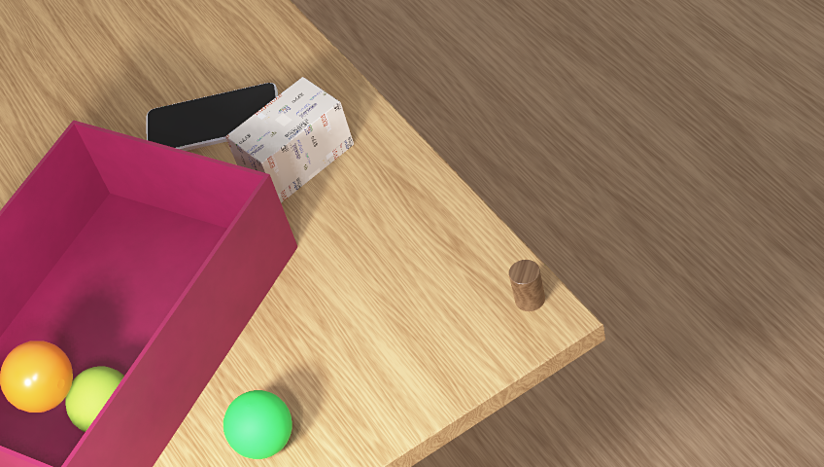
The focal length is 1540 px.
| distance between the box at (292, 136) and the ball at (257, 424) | 0.36 m |
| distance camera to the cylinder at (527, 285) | 1.53 m |
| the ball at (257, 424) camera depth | 1.46 m |
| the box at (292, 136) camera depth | 1.68 m |
